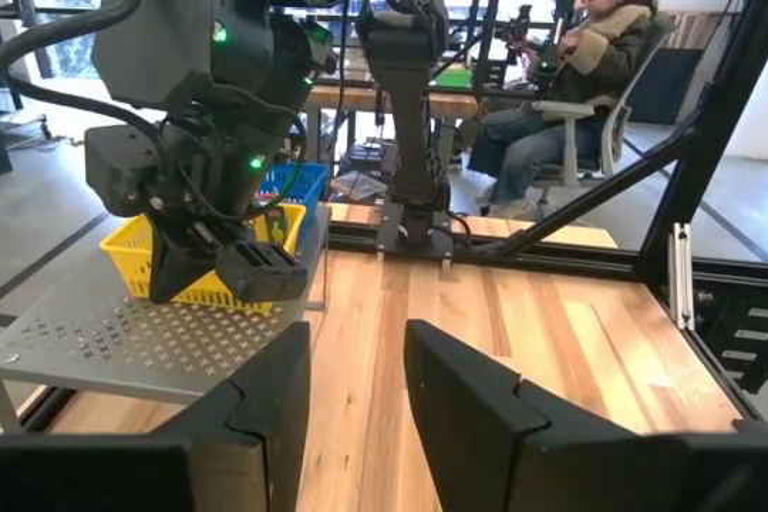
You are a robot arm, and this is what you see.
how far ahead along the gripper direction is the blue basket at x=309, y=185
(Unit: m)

~0.422m

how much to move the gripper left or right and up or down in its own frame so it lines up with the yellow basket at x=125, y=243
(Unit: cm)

left by 18.0cm / down by 6.7cm

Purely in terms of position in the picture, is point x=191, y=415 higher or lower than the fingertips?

lower

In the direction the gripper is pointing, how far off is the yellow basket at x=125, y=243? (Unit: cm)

~28.2cm

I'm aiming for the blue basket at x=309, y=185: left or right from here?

left

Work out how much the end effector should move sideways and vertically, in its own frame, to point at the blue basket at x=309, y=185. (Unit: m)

left by 0.024m / down by 0.043m

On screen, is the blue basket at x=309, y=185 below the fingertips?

no

